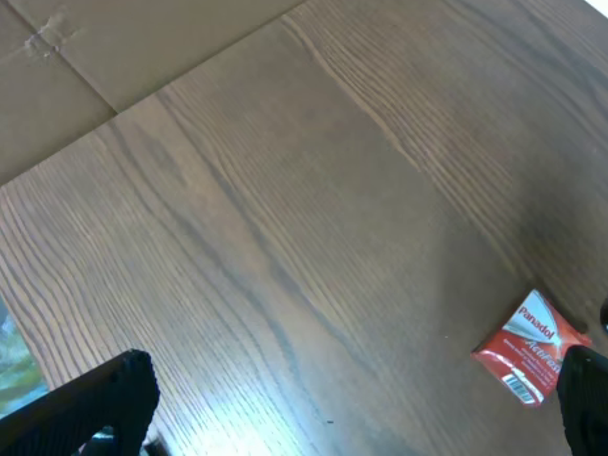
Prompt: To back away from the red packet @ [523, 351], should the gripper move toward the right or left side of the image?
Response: Left.

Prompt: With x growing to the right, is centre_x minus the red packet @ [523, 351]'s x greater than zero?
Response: No.

